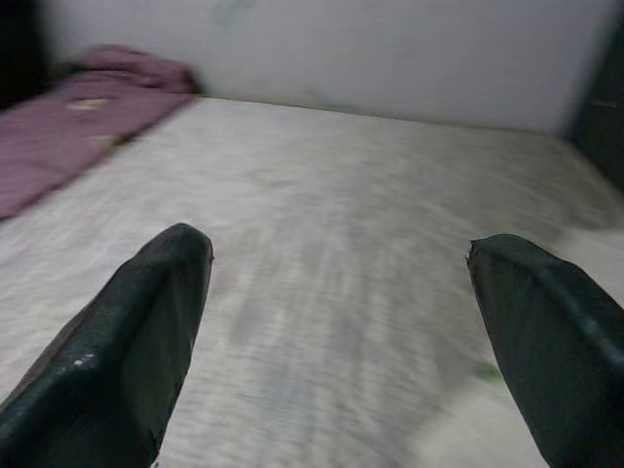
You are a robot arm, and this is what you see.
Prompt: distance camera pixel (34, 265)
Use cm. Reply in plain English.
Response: It's roughly 66.8 cm from the lens.

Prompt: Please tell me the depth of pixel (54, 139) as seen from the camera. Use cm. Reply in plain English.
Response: Maybe 99.7 cm.

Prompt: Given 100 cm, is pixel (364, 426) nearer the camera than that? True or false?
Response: True

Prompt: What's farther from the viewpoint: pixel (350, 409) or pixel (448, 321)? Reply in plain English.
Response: My answer is pixel (448, 321).

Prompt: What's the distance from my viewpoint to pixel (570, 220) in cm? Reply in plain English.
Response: Around 85.3 cm.

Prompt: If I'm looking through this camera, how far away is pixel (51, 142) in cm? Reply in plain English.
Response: 98.2 cm.

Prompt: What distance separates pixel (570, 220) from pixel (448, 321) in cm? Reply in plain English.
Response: It comes to 45.9 cm.

